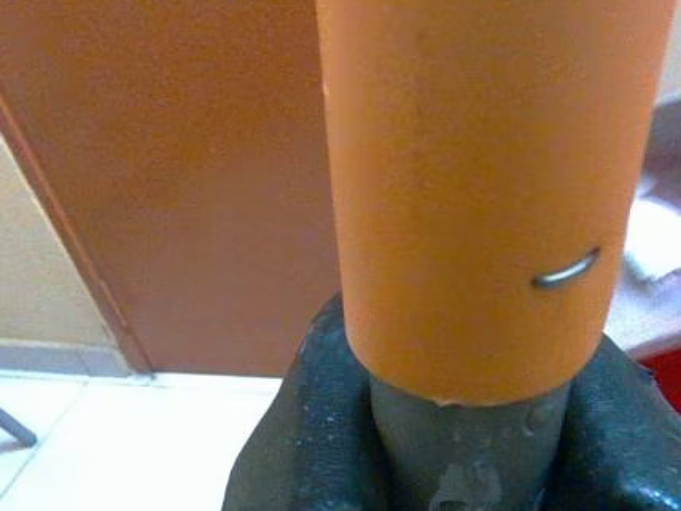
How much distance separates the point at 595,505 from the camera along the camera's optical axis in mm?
58

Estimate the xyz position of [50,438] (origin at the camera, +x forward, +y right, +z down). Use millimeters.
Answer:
(1137, -501, 318)

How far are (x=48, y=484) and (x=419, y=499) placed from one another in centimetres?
115.1

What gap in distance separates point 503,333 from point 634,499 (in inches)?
0.79

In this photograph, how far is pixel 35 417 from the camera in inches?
46.59

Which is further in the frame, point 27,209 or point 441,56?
point 27,209

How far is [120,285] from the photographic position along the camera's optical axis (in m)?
1.078

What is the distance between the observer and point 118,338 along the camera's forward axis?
45.33 inches

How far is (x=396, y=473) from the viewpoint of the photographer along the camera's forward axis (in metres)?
0.066

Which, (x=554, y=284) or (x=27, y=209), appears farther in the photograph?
(x=27, y=209)

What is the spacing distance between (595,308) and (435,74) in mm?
24

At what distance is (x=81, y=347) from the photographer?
3.959 ft

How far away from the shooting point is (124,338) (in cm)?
114.8

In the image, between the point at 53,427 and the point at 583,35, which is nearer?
the point at 583,35

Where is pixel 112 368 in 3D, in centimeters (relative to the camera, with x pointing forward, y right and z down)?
(121.3, -41.9, 21.0)

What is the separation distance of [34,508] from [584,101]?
116.8 centimetres

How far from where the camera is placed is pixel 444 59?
50mm

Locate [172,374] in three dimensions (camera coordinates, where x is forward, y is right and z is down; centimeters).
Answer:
(118.6, -30.2, 21.8)

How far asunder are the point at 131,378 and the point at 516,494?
1239 millimetres

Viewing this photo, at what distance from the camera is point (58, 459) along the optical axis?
3.587 feet
